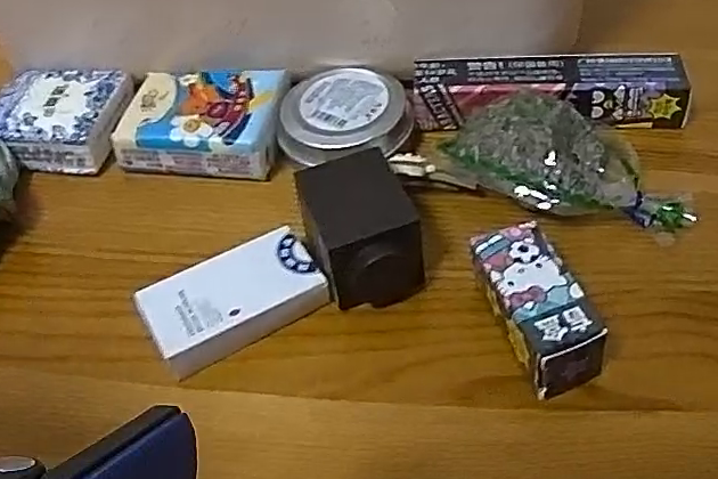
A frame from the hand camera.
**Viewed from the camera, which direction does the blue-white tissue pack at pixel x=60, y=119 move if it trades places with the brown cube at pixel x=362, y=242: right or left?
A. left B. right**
B

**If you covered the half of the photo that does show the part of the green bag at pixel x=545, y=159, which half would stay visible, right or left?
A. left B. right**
A

